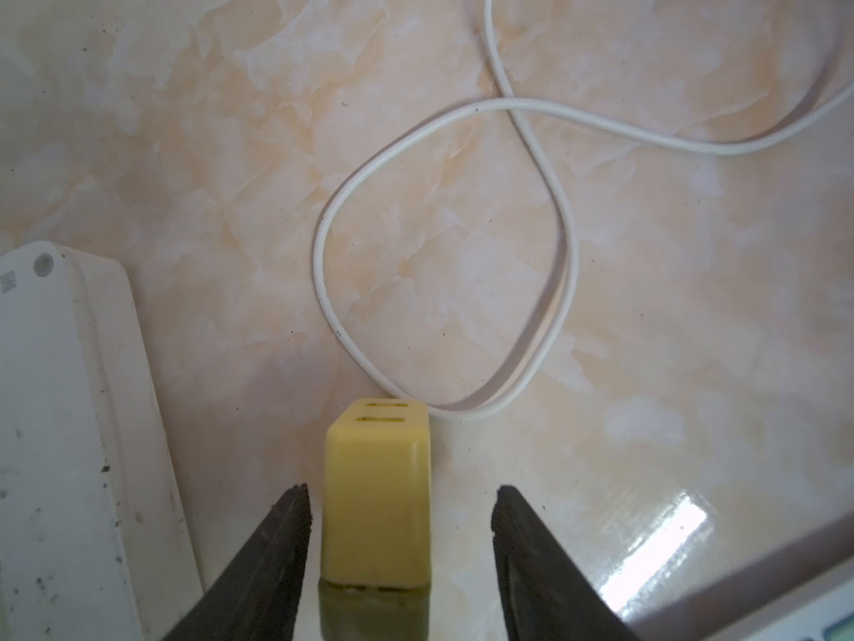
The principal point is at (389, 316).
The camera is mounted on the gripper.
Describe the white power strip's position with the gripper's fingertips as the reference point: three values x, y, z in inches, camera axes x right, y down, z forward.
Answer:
(-4.0, -0.8, 0.3)
